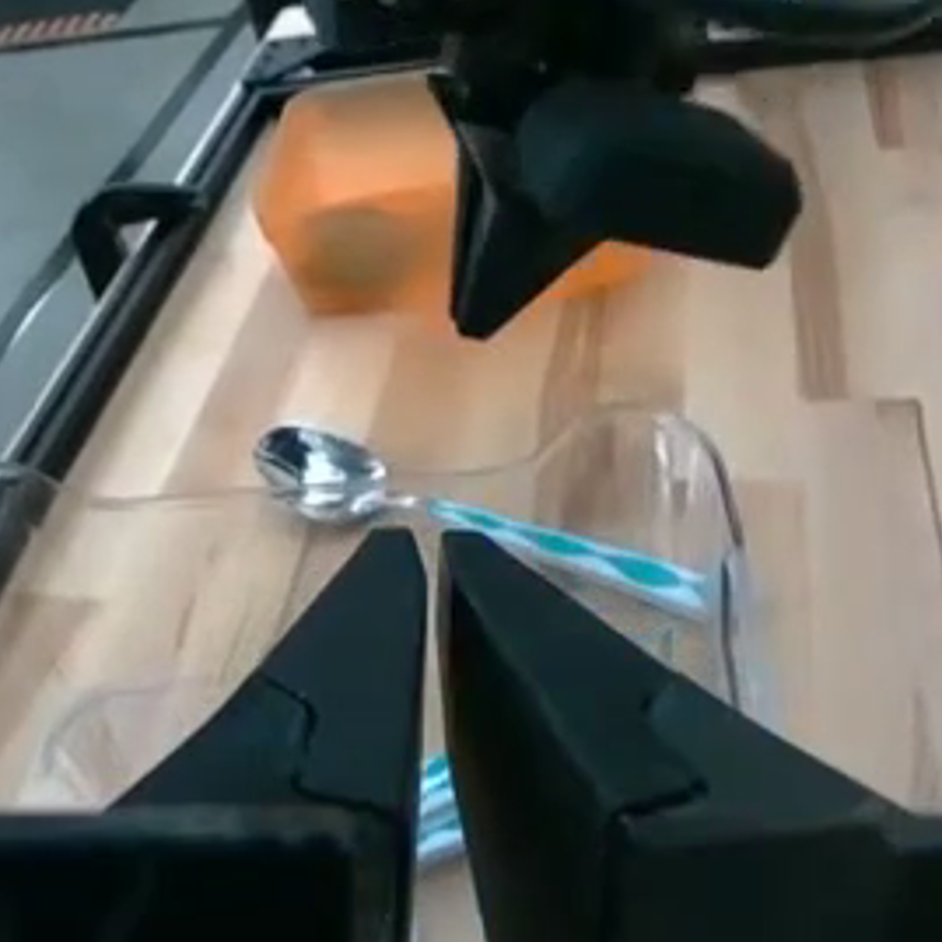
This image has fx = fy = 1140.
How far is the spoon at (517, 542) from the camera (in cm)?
45.0
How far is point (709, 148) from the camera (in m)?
0.254
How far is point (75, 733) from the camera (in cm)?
41.5
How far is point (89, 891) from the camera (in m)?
0.035
